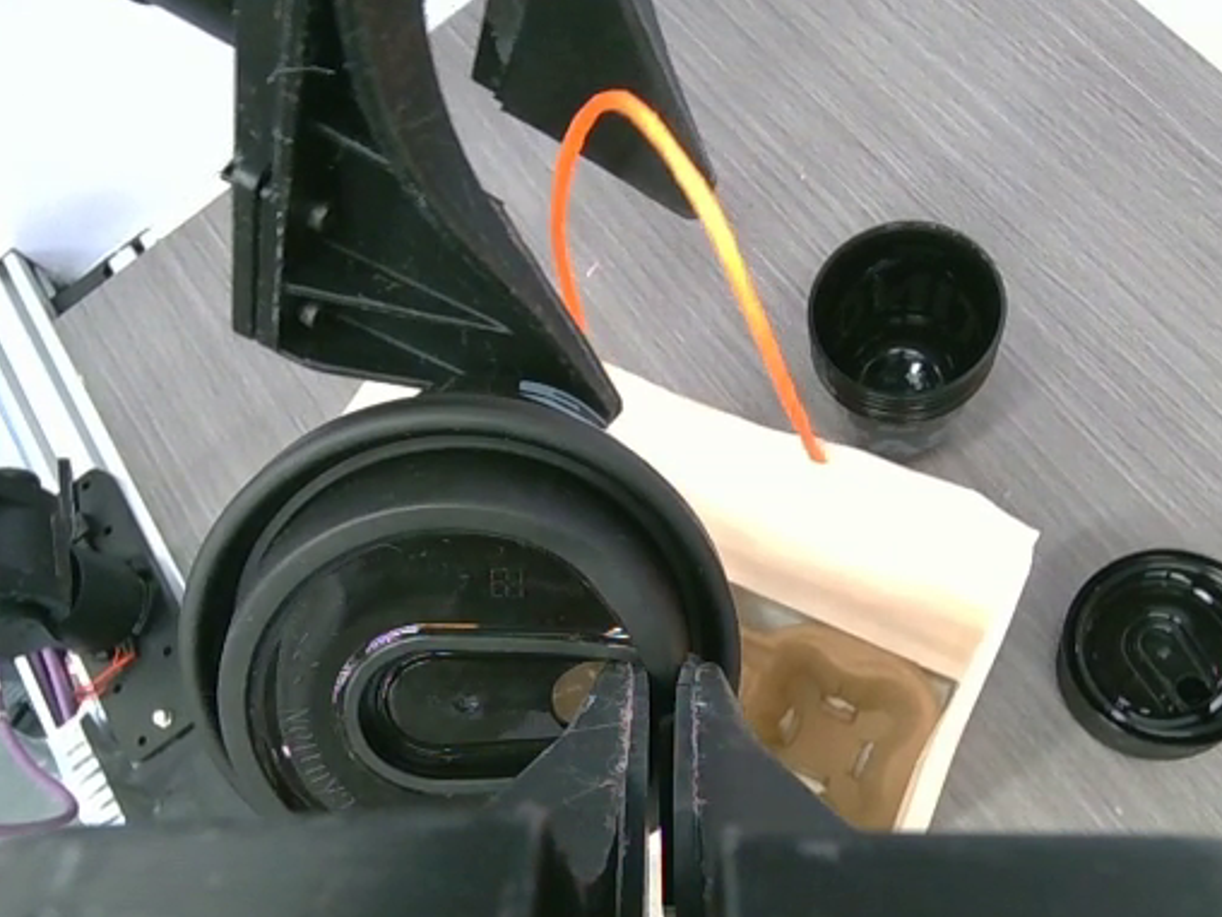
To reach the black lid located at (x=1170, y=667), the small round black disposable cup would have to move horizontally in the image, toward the right.
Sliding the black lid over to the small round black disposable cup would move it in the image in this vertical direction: up.
